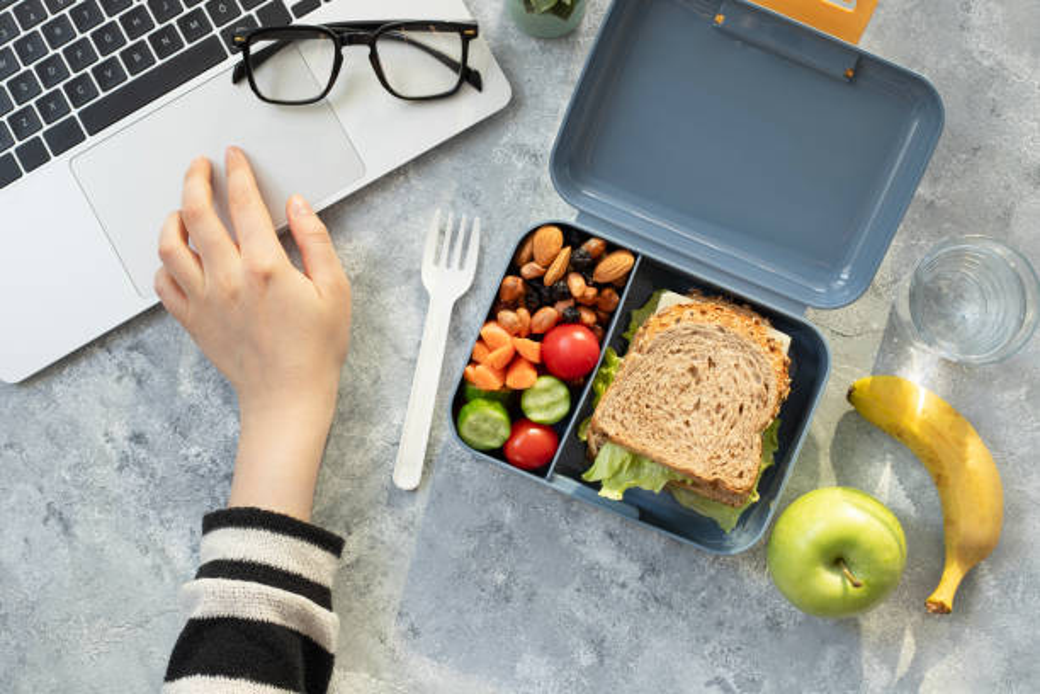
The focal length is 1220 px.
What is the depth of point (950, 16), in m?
0.761
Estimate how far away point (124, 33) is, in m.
0.709
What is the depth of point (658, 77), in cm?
70.7
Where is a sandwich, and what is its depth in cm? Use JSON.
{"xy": [690, 405], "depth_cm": 72.3}
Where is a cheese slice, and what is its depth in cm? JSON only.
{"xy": [683, 300], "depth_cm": 73.0}
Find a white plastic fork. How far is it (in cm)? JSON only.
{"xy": [435, 339], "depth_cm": 76.0}
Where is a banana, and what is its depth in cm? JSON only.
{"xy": [945, 468], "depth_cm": 75.0}
